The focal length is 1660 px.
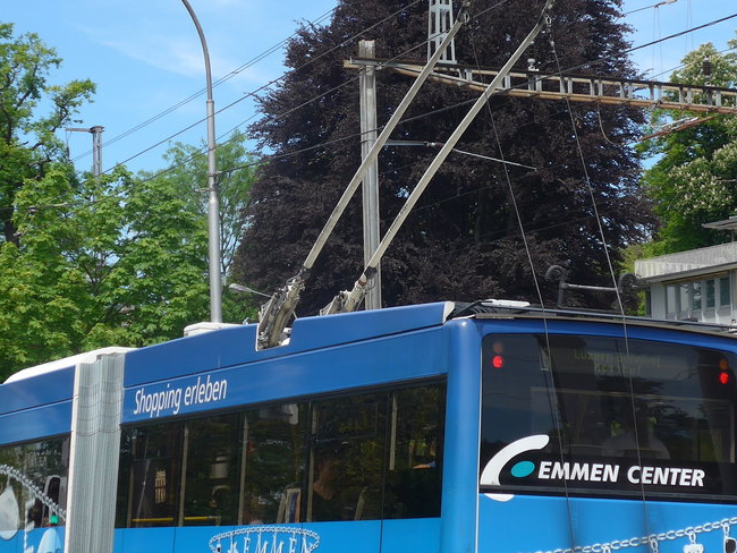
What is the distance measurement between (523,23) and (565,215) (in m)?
4.46

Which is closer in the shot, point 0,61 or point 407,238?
point 407,238

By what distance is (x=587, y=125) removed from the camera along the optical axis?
3797 cm

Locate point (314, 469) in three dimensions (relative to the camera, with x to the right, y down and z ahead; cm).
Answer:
(-43, 156, 1334)

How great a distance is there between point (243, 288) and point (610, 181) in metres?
8.88

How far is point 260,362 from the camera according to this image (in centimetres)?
1463

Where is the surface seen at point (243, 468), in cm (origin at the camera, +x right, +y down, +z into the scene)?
(-111, 170, 1463)

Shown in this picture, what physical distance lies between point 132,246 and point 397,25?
893 centimetres

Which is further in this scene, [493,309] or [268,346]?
[268,346]

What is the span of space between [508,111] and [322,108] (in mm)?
5489

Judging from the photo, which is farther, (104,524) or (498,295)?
(498,295)

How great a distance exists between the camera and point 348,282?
1448 inches

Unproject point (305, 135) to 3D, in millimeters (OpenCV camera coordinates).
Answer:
(-1524, -3419, 40150)

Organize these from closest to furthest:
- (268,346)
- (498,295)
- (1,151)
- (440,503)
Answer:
(440,503)
(268,346)
(498,295)
(1,151)

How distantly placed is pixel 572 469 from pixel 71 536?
7.63 m

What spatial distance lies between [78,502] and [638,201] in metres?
23.1

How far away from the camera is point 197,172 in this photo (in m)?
76.3

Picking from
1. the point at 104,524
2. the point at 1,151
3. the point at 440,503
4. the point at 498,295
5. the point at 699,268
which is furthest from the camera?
the point at 699,268

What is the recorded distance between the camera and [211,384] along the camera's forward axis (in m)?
15.5

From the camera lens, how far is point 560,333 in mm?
12016

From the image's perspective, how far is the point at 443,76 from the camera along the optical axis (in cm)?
2098

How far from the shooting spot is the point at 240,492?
47.9 feet

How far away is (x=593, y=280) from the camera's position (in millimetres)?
38001
